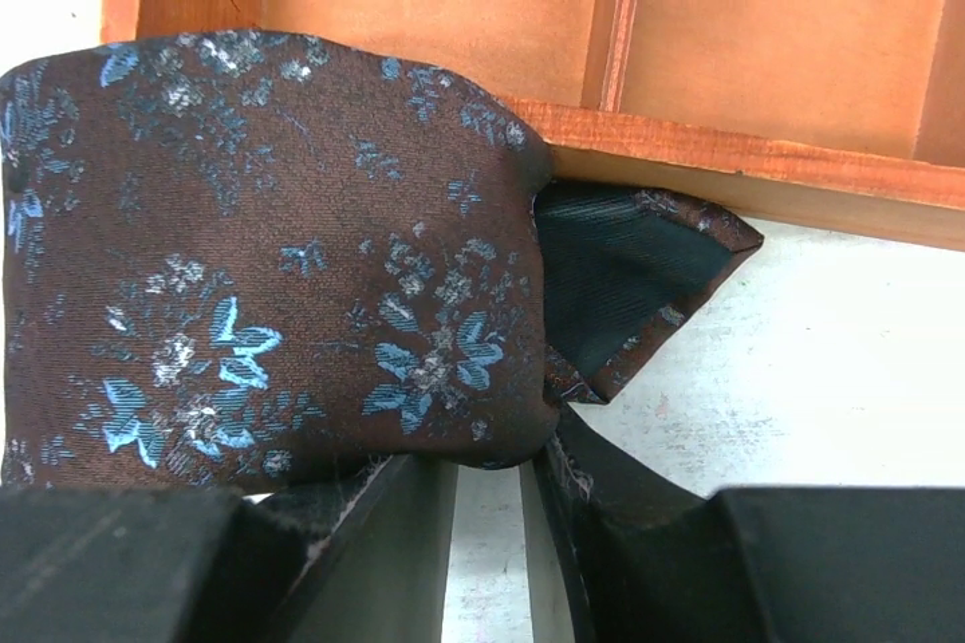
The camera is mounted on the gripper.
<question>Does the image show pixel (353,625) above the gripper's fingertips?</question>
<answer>no</answer>
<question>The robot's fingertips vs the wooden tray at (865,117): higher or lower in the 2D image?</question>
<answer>lower</answer>
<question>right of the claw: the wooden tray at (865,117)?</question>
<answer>yes</answer>
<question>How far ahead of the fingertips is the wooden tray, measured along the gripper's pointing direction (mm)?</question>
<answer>45</answer>
